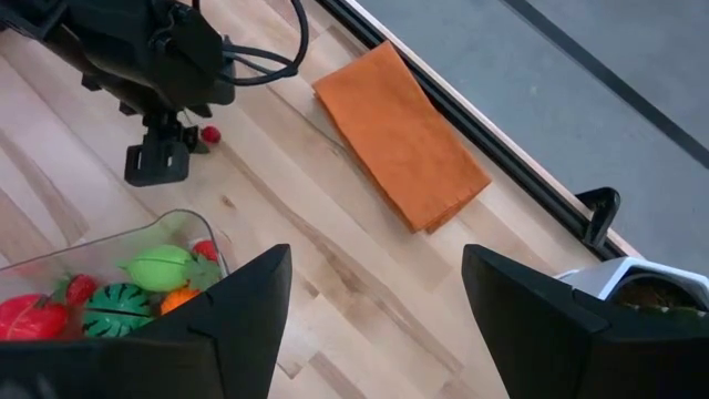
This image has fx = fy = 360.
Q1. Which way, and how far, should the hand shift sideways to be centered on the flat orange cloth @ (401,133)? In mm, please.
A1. Best guess: 48 mm right.

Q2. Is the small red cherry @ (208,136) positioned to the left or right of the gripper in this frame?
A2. Looks like left.

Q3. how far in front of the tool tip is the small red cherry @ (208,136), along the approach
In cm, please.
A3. The small red cherry @ (208,136): 35 cm.

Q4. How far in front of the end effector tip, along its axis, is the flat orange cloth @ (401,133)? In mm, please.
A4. 365 mm ahead.

